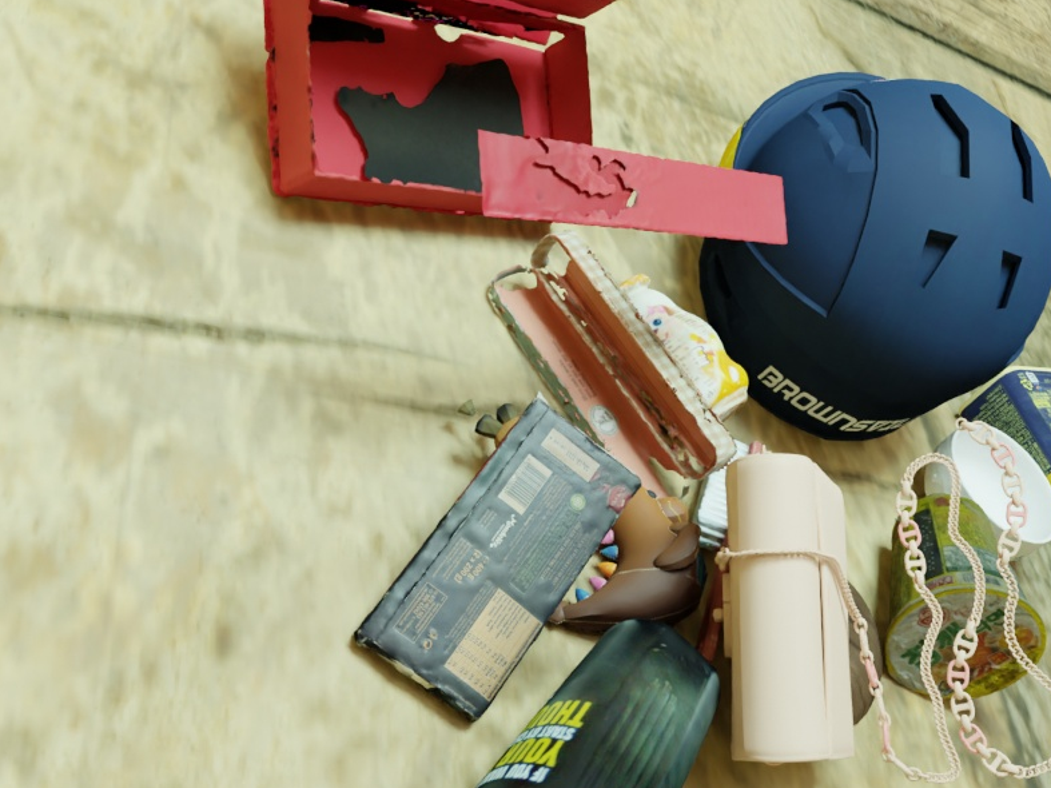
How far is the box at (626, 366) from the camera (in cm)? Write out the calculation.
Opposite edges: (515, 267), (691, 495)
True size across the line of sight ≈ 17.7 cm
Size in the image = √((691 - 515)² + (495 - 267)²) = 288 px
Focal length ≈ 1230 px
Distance from the camera = focal length · true size / size in the image = 1230 · 17.7 / 288 = 75.6 cm
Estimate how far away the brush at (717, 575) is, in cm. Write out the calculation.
Opposite edges: (755, 440), (704, 659)
True size across the line of sight ≈ 13.5 cm
Size in the image = √((755 - 704)² + (659 - 440)²) = 225 px
Distance from the camera = focal length · true size / size in the image = 1230 · 13.5 / 225 = 73.8 cm
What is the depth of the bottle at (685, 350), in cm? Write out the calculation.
Opposite edges: (639, 274), (740, 405)
True size across the line of sight ≈ 10.7 cm
Size in the image = √((740 - 639)² + (405 - 274)²) = 165 px
Distance from the camera = focal length · true size / size in the image = 1230 · 10.7 / 165 = 79.8 cm
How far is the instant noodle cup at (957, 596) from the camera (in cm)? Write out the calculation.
Opposite edges: (969, 500), (970, 694)
True size across the line of sight ≈ 12.7 cm
Size in the image = √((970 - 969)² + (694 - 500)²) = 194 px
Distance from the camera = focal length · true size / size in the image = 1230 · 12.7 / 194 = 80.5 cm
